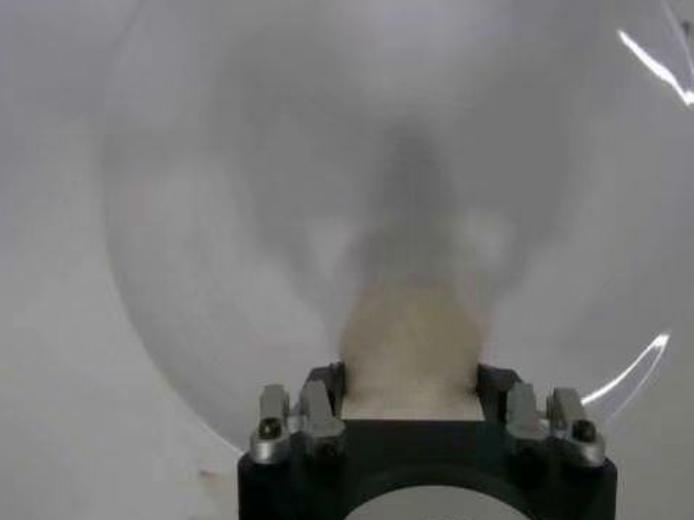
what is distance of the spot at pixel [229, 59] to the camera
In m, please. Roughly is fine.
0.24 meters.
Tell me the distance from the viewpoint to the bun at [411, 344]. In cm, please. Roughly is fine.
25 centimeters.
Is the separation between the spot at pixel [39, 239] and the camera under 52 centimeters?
Yes.
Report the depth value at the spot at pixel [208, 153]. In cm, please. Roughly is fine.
24 centimeters.
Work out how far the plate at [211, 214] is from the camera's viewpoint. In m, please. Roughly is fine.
0.25 meters.
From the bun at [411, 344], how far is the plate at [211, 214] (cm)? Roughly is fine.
12 centimeters.
